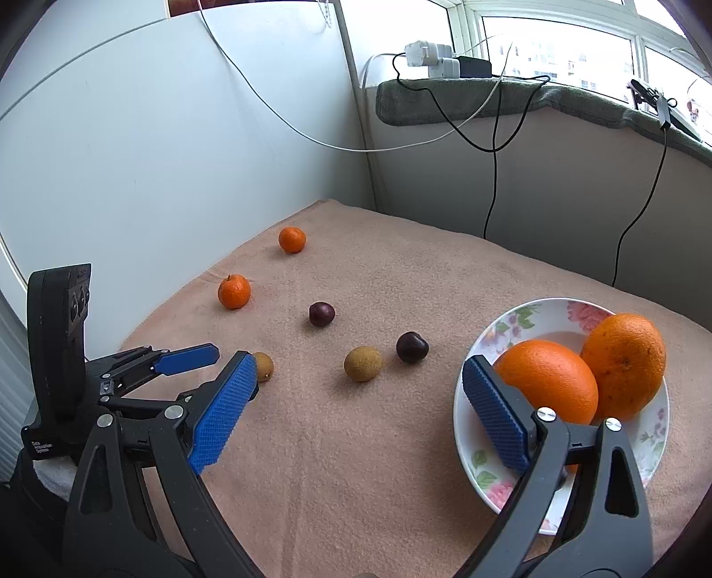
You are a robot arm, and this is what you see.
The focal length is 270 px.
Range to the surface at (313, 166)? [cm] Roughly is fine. 44
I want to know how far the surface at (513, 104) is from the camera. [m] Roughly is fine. 0.28
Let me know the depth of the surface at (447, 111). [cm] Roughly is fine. 35
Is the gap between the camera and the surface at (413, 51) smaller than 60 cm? yes
